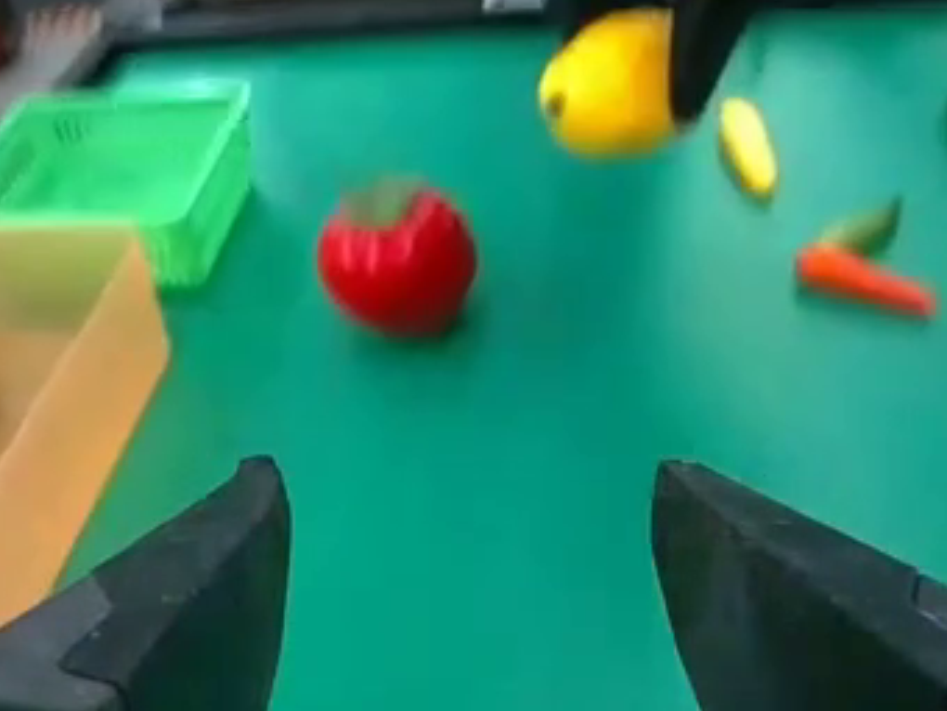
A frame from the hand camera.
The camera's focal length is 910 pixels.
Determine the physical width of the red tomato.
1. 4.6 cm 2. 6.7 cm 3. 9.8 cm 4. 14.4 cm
2
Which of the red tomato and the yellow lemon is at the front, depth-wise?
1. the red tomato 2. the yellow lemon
2
